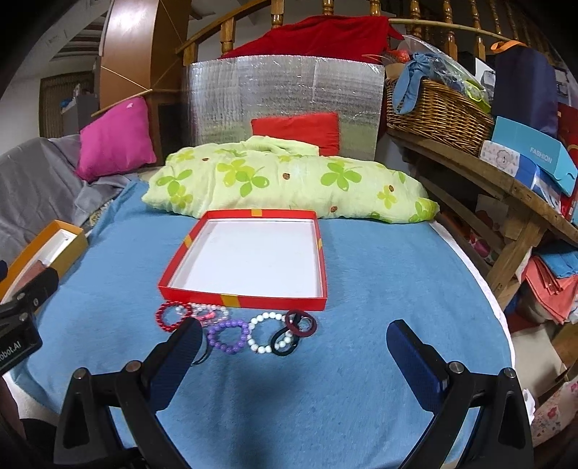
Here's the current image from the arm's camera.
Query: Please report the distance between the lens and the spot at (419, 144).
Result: Close to 644 mm.
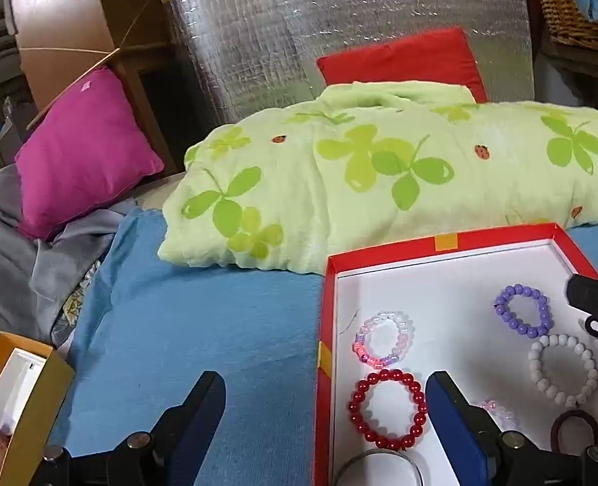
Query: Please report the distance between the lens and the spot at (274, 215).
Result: Close to 353 mm.
